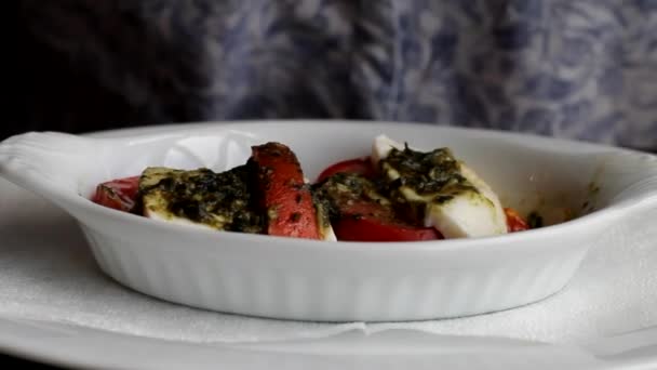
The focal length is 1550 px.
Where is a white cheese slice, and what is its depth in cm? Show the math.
Location: (456, 208)
Edges: (372, 153), (505, 233)
Span in the image = √((505 - 372)² + (233 - 153)²) = 155 px
Real span ≈ 4.9 cm
Distance from the camera = focal length · real span / span in the image = 1550 · 4.9 / 155 = 49.0 cm
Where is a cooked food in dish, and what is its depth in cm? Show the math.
Location: (329, 200)
Edges: (95, 194), (536, 216)
Span in the image = √((536 - 95)² + (216 - 194)²) = 442 px
Real span ≈ 13.8 cm
Distance from the camera = focal length · real span / span in the image = 1550 · 13.8 / 442 = 48.4 cm
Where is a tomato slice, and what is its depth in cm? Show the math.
Location: (377, 224)
Edges: (338, 219), (442, 237)
Span in the image = √((442 - 338)² + (237 - 219)²) = 106 px
Real span ≈ 3.3 cm
Distance from the camera = focal length · real span / span in the image = 1550 · 3.3 / 106 = 48.3 cm
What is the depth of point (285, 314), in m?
0.452
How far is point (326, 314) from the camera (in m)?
0.450
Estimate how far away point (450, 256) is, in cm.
43.3
